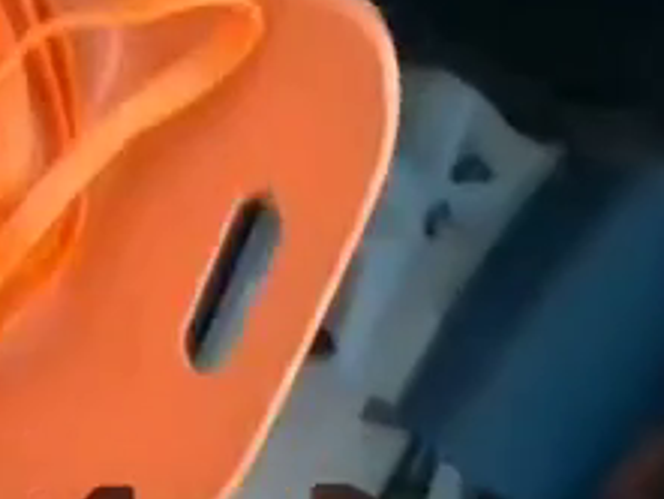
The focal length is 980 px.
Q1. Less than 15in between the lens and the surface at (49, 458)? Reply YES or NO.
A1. YES.

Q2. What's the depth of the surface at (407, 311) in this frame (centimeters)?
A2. 163.8cm, roughly.

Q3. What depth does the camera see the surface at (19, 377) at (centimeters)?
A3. About 17.8cm from the camera.

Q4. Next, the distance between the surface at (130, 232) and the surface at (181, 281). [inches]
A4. The distance is about 0.6in.

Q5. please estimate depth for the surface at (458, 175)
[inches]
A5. Looks like 57.8in.

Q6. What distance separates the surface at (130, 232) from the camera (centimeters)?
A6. About 18.2cm from the camera.

